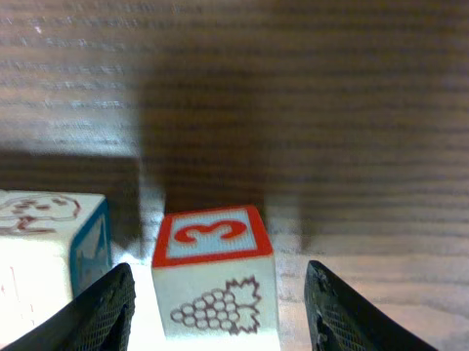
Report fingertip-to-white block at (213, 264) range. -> Approx. 2.2 centimeters.
